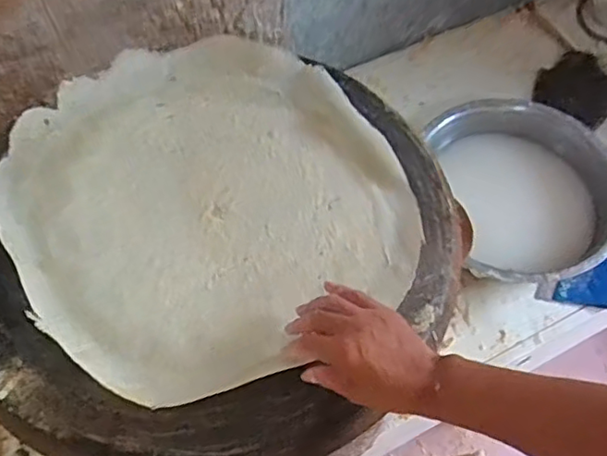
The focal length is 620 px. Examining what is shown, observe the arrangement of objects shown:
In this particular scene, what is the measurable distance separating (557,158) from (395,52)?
450mm

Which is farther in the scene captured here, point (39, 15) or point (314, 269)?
point (39, 15)

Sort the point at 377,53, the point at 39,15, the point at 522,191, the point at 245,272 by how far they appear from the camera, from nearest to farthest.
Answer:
the point at 245,272 < the point at 39,15 < the point at 522,191 < the point at 377,53

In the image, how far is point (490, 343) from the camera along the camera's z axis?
2.998 feet

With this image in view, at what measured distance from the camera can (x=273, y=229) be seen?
67.9cm

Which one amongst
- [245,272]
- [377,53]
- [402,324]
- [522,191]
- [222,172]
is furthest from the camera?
[377,53]

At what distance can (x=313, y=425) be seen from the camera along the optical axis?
56.7 centimetres

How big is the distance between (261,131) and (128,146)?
0.153 meters

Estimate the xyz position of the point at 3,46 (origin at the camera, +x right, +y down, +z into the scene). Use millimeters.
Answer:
(-384, -227, 858)

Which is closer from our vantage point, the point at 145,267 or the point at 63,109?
the point at 145,267

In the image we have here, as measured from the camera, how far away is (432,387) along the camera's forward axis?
1.655 feet

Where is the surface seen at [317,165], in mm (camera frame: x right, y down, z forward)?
(19, -69, 734)

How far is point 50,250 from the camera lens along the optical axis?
657 millimetres

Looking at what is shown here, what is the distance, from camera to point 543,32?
1243 millimetres

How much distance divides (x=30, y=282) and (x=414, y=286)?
0.387 metres

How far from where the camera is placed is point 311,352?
536 millimetres

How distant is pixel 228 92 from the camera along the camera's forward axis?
0.802 metres

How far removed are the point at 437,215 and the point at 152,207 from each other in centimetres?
31.4

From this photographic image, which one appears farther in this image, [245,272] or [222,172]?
[222,172]

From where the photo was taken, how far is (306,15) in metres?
1.078

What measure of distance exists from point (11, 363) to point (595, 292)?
816 mm

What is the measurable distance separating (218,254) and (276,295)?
78mm

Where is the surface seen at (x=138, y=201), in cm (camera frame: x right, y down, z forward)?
(-17.9, -2.5, 70.0)
